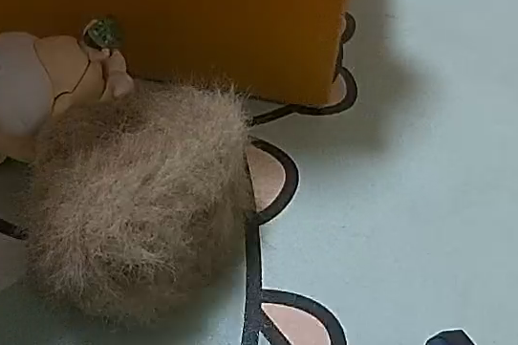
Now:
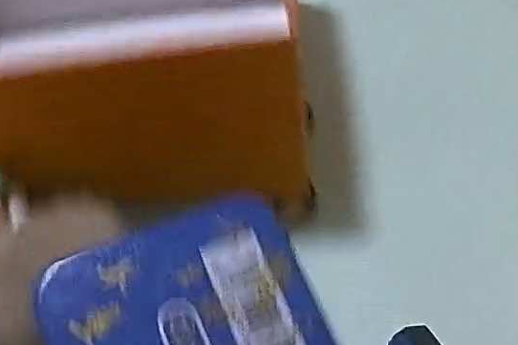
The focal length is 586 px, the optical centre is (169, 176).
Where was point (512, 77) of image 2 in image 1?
out of view
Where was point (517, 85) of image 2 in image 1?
out of view
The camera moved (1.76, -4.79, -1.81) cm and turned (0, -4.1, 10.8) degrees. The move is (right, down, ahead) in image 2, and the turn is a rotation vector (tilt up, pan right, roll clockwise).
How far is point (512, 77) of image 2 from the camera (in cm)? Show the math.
In image 1: out of view, so can't triangulate
Estimated depth ≈ 21.6 cm
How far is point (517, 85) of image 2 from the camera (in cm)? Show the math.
In image 1: out of view, so can't triangulate
Estimated depth ≈ 21.3 cm
